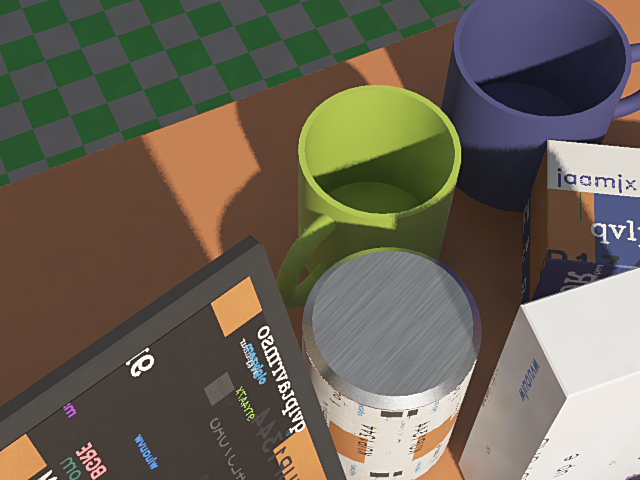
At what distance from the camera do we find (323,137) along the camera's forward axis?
55.0 centimetres

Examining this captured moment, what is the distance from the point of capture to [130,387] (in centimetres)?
36.7

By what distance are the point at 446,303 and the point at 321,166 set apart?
0.147 metres

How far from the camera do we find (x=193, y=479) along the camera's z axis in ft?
1.341

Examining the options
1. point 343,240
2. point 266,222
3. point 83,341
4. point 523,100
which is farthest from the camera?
point 523,100

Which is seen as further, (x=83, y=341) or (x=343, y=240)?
(x=83, y=341)

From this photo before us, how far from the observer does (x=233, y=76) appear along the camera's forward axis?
67.28 inches

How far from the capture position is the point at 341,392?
1.423 feet

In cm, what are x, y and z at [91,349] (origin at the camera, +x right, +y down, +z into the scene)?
(-7.5, 3.6, 35.6)

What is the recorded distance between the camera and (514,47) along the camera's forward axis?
0.615 m

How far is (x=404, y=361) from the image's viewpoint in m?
0.437

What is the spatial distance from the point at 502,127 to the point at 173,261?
0.613ft

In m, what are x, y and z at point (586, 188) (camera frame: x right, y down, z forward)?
(0.129, -0.025, 0.527)

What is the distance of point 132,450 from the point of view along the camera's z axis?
1.252 ft

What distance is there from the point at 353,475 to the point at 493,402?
9.6 centimetres

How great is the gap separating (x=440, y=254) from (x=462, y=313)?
14.2cm

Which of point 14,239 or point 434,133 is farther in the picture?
point 14,239
